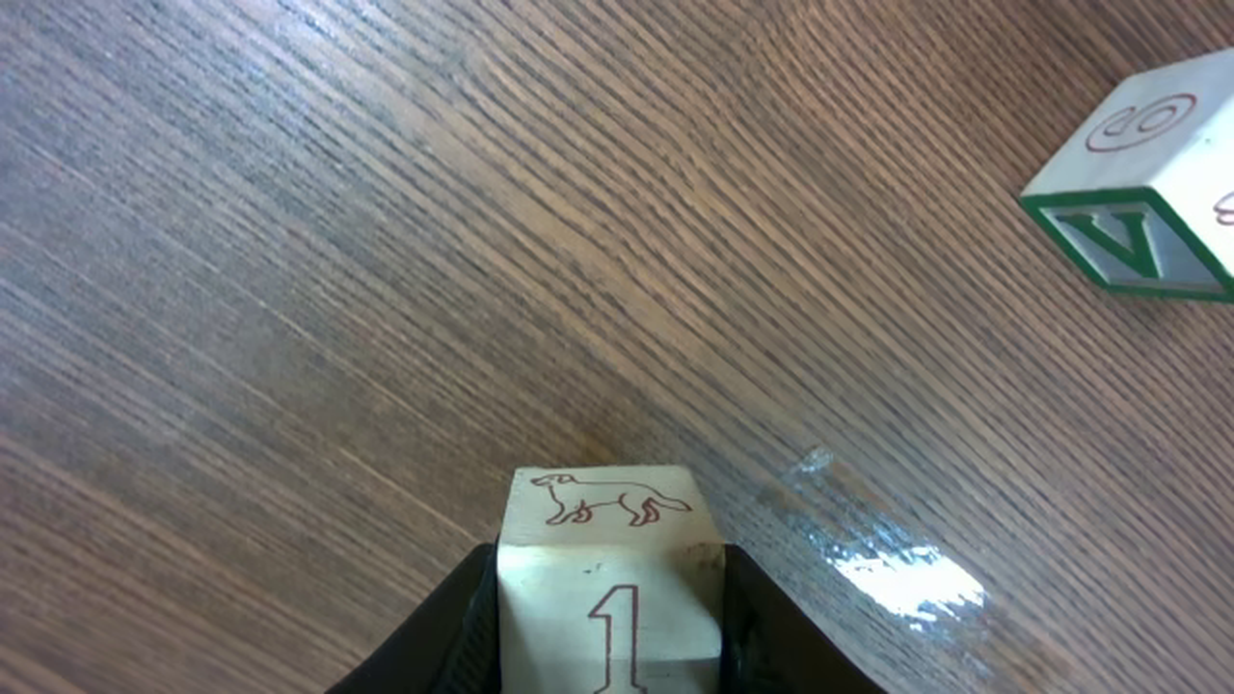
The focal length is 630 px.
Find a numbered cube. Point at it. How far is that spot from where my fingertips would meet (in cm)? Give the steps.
Where the fingertips would meet: at (609, 574), depth ≈ 9.5 cm
Numbered cube: at (1128, 195), depth ≈ 10.3 cm
Forward = object depth − fingertip depth = 10.3 − 9.5 = 0.8 cm
Right of the fingertips ≈ 8.6 cm
Down from the fingertips ≈ -6.0 cm
Straight-line distance = √(forward² + right² + down²) = √(0.8² + 8.6² + (-6.0)²) = 10.5 cm
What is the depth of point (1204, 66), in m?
0.106
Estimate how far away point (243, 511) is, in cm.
12.2
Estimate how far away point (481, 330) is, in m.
0.120
